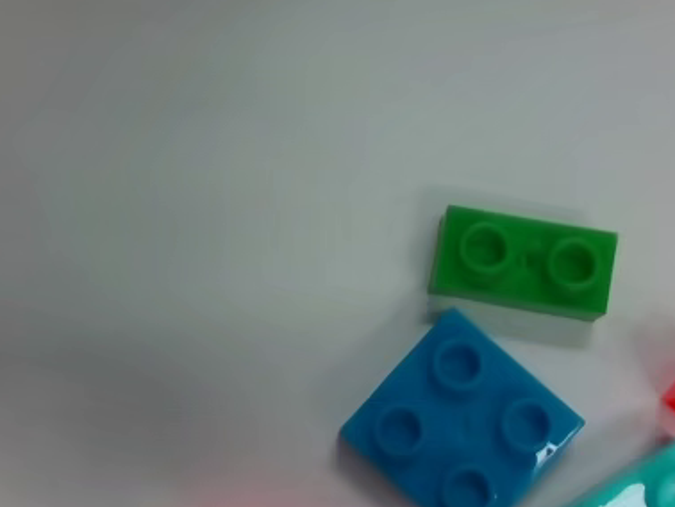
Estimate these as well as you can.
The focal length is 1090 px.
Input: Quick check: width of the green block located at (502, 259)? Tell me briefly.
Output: It measures about 16 millimeters.
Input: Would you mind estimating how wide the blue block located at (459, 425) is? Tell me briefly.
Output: Maybe 30 millimeters.
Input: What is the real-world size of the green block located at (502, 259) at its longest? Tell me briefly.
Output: around 30 millimeters
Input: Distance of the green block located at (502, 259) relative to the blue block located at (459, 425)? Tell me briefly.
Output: The distance is about 31 millimeters.
